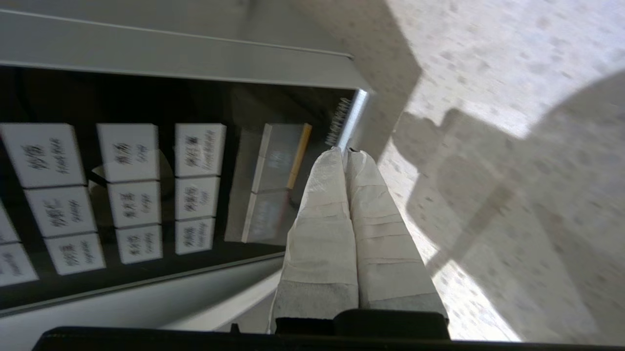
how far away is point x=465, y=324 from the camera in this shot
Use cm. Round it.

Approx. 12 centimetres.

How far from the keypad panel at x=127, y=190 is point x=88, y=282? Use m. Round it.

Approx. 0.05 metres.

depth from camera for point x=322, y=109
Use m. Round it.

Approx. 0.11 metres.

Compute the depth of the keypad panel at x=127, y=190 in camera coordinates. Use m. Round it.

Approx. 0.10 metres.

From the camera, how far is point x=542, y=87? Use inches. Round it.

Approx. 4 inches.

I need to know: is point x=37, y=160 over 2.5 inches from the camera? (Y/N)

Y.

